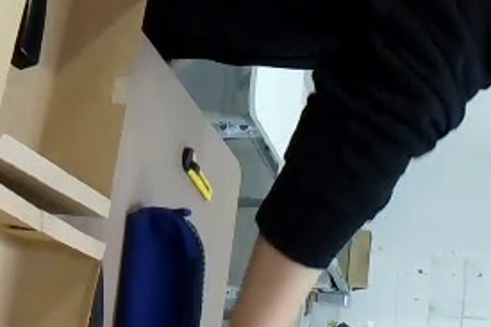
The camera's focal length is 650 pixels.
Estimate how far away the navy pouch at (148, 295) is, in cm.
82.2
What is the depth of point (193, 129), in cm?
100.5
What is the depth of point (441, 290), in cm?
384.0
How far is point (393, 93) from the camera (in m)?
0.583
